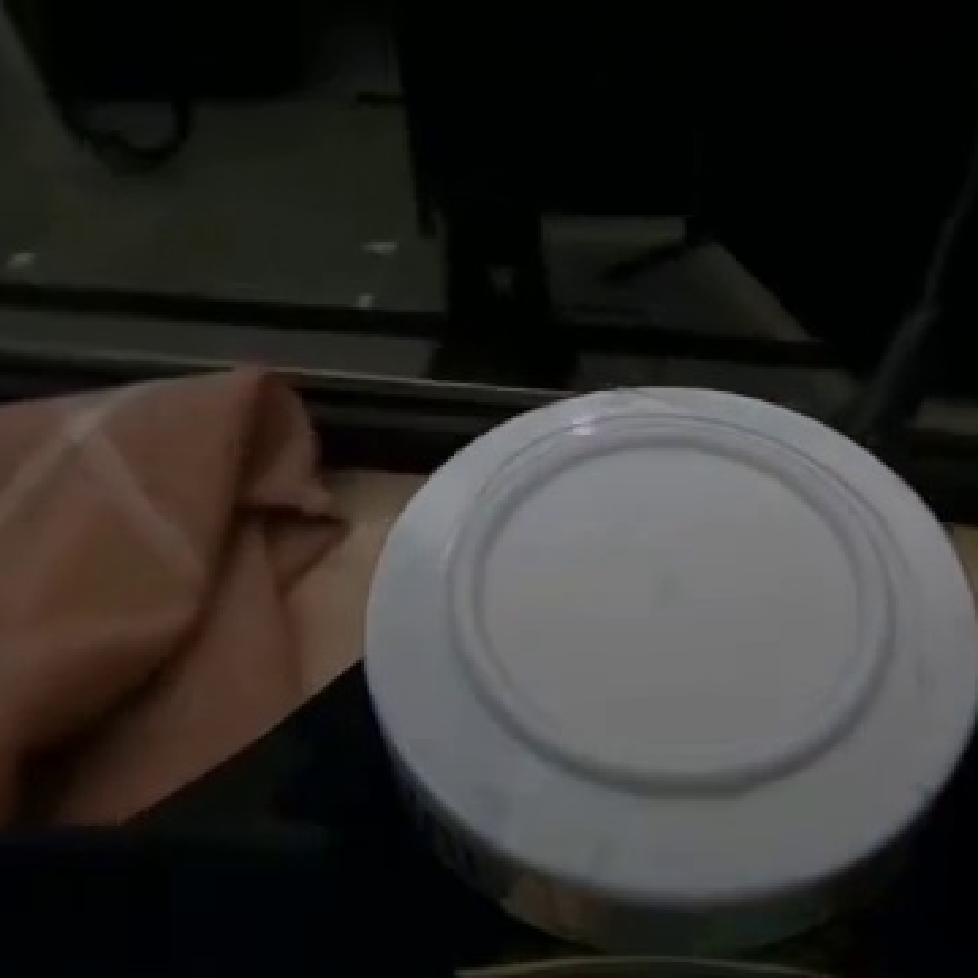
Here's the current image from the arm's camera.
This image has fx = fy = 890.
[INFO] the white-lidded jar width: 4.9cm
